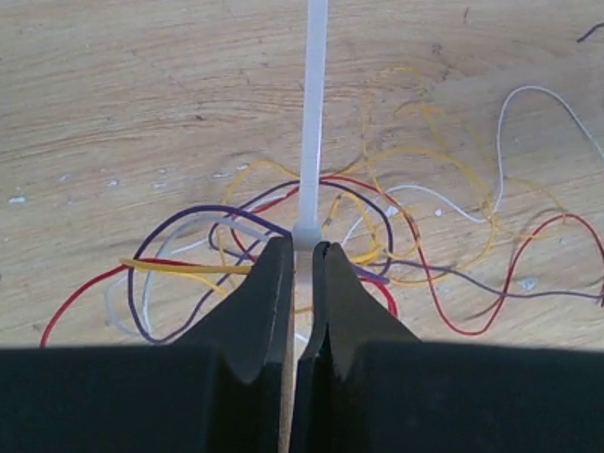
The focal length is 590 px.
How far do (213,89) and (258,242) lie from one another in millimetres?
103

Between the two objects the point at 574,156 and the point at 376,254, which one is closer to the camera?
the point at 376,254

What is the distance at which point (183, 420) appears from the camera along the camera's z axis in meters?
0.03

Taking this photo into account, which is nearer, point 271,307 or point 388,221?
point 271,307

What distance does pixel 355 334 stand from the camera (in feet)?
0.28

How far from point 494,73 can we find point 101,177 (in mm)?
300

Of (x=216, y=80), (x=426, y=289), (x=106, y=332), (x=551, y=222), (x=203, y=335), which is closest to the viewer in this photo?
(x=203, y=335)

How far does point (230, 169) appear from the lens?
37.3cm

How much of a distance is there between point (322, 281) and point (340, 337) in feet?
0.09

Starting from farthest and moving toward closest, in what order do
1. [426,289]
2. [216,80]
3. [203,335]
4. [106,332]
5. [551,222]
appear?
[551,222] → [426,289] → [216,80] → [106,332] → [203,335]

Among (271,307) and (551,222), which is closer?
(271,307)

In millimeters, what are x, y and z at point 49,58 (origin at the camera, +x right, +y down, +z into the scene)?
(-152, -101, 348)

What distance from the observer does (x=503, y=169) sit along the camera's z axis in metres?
0.44

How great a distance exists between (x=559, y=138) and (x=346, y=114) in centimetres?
18.1

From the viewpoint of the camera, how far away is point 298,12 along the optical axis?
0.41 metres

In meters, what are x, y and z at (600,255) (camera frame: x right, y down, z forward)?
(0.230, 0.022, 0.454)

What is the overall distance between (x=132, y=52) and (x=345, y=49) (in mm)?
146

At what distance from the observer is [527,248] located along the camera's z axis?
434 millimetres

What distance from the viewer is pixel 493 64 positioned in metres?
0.45

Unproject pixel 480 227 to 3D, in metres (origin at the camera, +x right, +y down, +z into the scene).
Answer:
(0.129, 0.000, 0.425)

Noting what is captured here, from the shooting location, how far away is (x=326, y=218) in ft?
1.28

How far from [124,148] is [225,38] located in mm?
101

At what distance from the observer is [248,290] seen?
106mm
